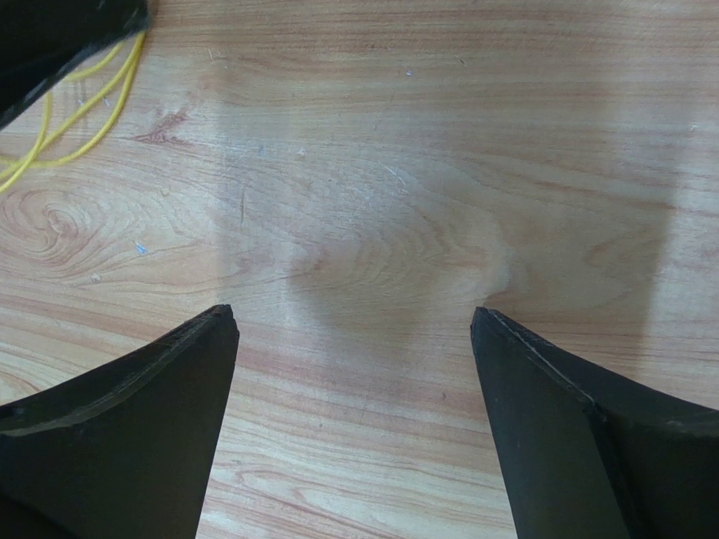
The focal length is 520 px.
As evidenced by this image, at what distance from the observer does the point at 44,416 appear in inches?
2.87

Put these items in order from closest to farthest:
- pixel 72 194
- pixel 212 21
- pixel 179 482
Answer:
pixel 179 482 < pixel 212 21 < pixel 72 194

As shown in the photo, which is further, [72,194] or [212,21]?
[72,194]

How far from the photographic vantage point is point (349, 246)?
0.527 feet

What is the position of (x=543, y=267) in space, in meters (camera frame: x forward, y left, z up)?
(0.142, -0.051, 0.001)

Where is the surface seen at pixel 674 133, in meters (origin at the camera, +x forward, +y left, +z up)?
(0.125, -0.077, 0.033)

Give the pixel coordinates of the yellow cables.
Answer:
(78, 115)

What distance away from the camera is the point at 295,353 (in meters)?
0.177

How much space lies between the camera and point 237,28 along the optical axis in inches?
6.17

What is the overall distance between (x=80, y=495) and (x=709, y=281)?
14.3 cm

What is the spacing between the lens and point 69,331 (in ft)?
0.695

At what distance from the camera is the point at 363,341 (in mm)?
167

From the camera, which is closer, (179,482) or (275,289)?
(179,482)

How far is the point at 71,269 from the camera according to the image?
204mm

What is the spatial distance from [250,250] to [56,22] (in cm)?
8.3

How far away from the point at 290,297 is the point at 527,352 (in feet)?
0.285

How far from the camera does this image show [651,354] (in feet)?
0.453

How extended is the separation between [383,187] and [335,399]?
0.242 ft
